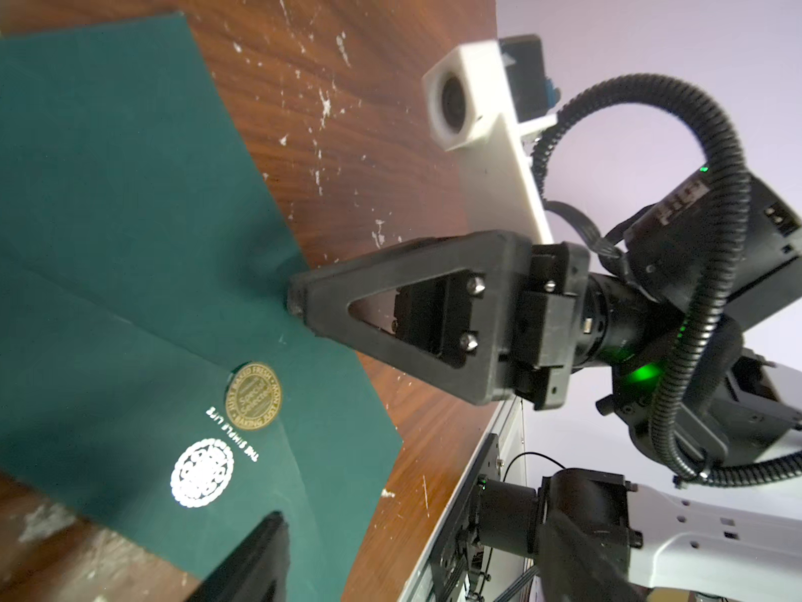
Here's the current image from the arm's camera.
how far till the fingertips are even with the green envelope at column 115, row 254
Estimated 2.9 centimetres.

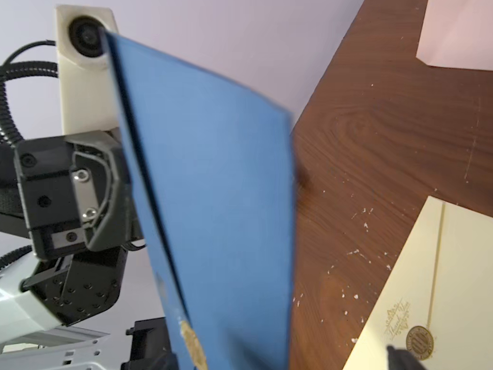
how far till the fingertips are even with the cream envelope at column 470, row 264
Estimated 16.3 centimetres.

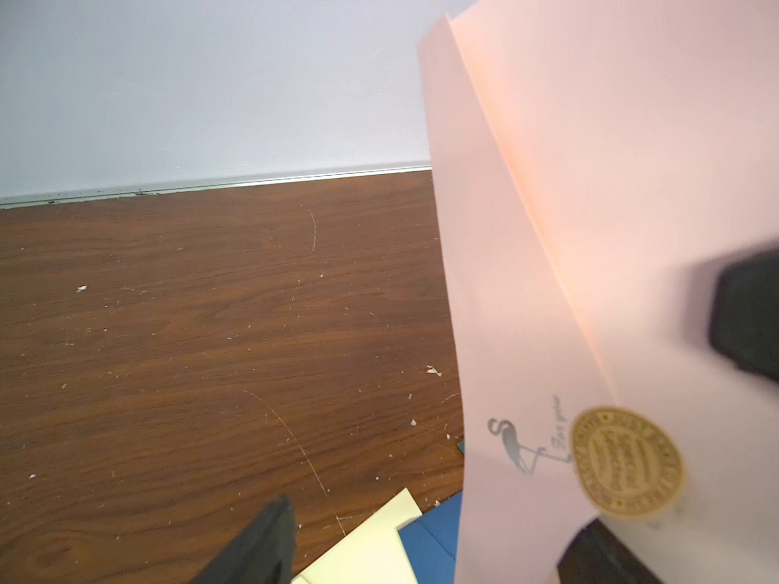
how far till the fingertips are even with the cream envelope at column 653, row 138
Estimated 1.0 centimetres.

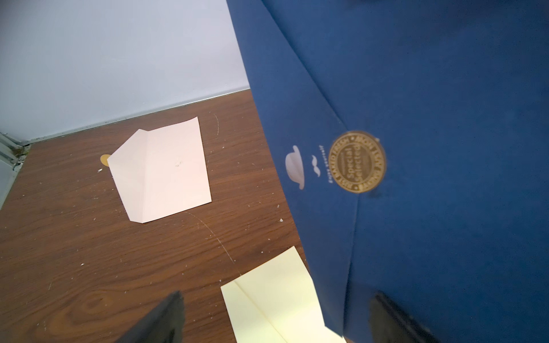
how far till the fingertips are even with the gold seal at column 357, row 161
Estimated 0.7 centimetres.

